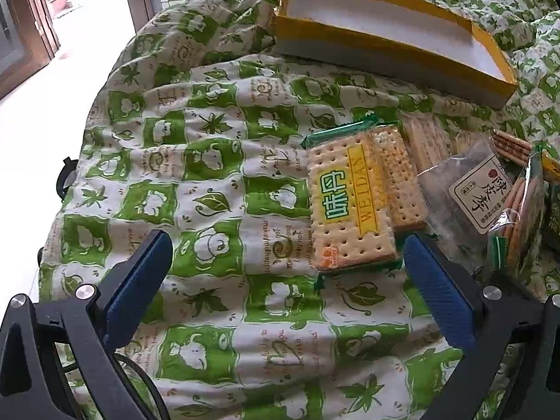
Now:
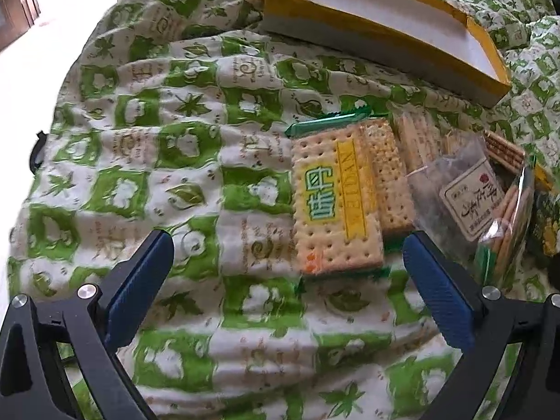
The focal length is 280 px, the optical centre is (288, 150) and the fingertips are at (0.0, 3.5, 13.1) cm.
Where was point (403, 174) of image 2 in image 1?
[413, 175]
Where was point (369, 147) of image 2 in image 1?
[380, 152]
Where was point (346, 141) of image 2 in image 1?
[355, 147]
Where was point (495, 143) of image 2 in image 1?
[504, 140]
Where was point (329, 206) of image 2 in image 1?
[343, 206]
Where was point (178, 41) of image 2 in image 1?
[198, 67]
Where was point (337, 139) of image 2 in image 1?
[348, 145]
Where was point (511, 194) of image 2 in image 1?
[518, 185]
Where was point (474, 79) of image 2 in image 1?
[481, 82]
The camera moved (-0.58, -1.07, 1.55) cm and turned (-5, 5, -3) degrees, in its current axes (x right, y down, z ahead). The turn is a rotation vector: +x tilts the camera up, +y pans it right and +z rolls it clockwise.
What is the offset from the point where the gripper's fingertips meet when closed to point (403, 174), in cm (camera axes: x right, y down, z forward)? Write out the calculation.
Match in image 1: (413, 175)
Lens distortion: too large to triangulate
Depth by eye ≈ 17.8 cm
Right of the camera ≈ 7.8 cm
Down from the camera ≈ 1.6 cm
From the fingertips = (right, down, depth) - fingertips = (7.8, 1.6, 17.8) - (0.0, 3.5, 13.1) = (7.8, -1.9, 4.7) cm
Between the fingers? no
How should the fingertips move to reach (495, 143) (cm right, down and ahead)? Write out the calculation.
Match in image 1: (504, 140)
Lens distortion: too large to triangulate
Depth by eye ≈ 19.6 cm
Right of the camera ≈ 18.2 cm
Down from the camera ≈ -0.6 cm
From the fingertips = (right, down, depth) - fingertips = (18.2, -0.6, 19.6) - (0.0, 3.5, 13.1) = (18.2, -4.1, 6.5) cm
Between the fingers? no
